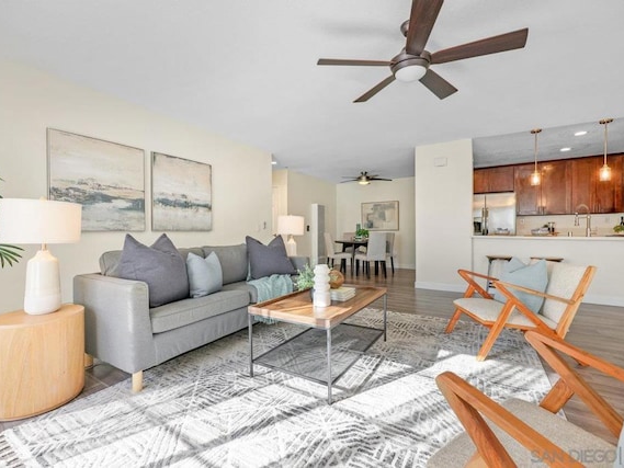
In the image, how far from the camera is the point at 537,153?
17.3ft

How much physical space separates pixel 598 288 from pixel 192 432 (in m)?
5.15

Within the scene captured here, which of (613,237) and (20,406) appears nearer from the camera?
(20,406)

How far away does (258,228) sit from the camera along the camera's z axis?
5.01 meters

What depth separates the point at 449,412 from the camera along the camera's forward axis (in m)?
1.56

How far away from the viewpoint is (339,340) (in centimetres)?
258

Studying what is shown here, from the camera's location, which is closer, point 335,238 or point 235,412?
point 235,412

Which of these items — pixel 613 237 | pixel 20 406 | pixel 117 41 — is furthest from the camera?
pixel 613 237

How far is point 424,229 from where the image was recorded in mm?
4914

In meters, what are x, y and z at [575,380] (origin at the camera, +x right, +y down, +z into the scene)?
(0.84, 0.47, 0.91)

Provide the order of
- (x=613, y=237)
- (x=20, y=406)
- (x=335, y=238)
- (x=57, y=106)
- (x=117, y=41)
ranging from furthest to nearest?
(x=335, y=238) → (x=613, y=237) → (x=57, y=106) → (x=117, y=41) → (x=20, y=406)

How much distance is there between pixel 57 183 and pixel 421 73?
333 cm

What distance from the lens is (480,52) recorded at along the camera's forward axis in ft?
6.27

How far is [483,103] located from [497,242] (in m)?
2.26

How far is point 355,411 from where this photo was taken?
62.1 inches

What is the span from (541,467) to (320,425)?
3.23 feet

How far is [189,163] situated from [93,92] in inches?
47.8

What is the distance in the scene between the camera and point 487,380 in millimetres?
1888

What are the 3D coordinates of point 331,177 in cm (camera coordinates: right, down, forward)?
(52, -151, 755)

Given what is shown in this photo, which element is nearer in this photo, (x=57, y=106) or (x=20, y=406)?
(x=20, y=406)

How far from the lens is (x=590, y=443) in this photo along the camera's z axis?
818 mm

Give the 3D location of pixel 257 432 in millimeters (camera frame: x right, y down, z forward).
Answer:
(-273, 989, 1426)

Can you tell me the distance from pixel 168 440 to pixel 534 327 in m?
2.41
